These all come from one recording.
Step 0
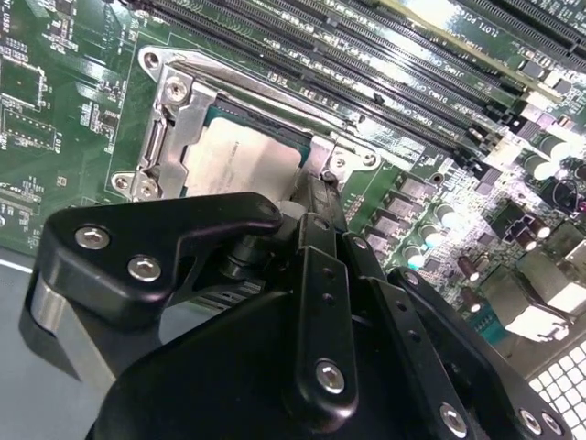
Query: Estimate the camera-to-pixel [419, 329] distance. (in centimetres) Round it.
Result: 9
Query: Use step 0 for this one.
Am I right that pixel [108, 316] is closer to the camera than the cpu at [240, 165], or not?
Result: yes
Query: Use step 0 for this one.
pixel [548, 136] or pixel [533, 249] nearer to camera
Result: pixel [548, 136]
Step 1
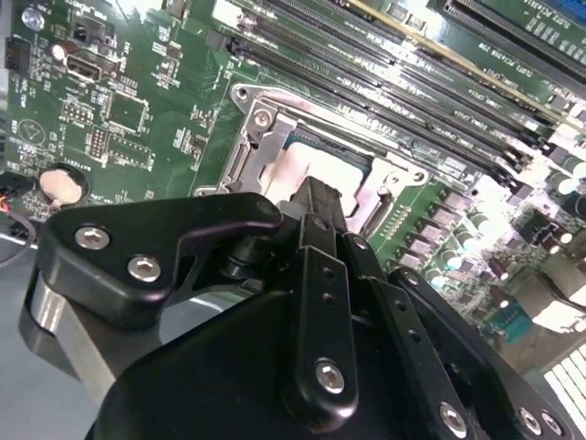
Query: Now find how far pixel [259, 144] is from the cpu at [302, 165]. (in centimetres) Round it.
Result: 2
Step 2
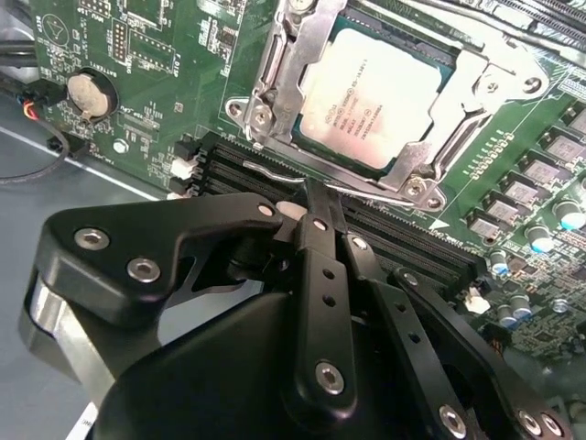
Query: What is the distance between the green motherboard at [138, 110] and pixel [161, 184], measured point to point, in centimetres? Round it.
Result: 4
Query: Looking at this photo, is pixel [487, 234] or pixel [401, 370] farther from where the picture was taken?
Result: pixel [487, 234]
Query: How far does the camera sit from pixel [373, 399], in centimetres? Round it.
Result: 7
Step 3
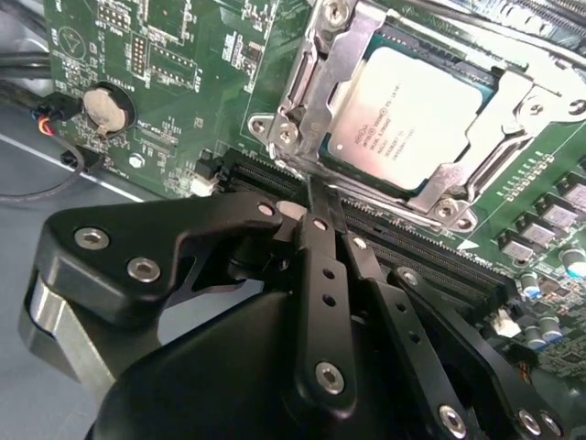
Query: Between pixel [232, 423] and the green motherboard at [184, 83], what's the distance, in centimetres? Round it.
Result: 13
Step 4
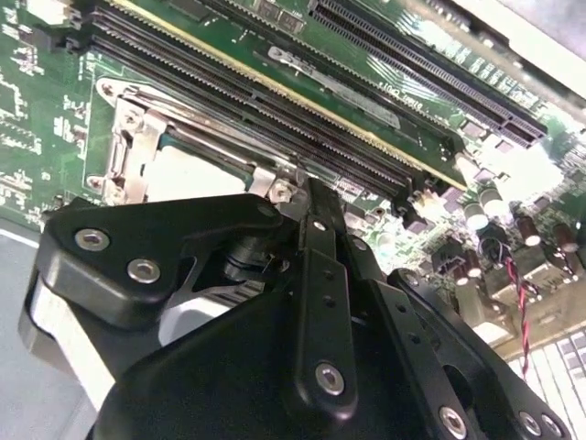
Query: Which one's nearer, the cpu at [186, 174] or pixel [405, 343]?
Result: pixel [405, 343]
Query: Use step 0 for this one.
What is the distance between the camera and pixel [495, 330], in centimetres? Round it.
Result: 19
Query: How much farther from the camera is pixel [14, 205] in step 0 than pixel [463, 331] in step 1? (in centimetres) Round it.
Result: 7
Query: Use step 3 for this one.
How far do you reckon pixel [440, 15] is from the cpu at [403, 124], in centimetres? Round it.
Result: 3
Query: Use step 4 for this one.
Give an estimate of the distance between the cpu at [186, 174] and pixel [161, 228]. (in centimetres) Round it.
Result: 8
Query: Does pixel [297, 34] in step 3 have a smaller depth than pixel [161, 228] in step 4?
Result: no
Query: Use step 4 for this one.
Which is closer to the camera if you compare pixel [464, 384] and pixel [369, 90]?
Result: pixel [464, 384]
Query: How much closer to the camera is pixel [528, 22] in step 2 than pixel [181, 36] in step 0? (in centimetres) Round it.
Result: 2
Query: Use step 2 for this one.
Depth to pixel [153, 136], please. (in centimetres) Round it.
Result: 18
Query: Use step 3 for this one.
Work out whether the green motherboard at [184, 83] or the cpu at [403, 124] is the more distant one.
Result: green motherboard
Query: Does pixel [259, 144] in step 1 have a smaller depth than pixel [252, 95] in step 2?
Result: no
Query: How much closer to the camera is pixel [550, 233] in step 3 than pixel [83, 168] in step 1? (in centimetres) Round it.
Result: 5
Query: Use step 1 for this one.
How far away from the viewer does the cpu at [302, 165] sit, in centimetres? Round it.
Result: 17
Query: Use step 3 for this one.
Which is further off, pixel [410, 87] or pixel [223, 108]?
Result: pixel [223, 108]
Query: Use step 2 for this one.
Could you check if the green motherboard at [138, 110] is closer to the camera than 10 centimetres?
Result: no
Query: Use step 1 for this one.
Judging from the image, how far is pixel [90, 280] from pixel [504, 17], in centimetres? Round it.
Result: 17
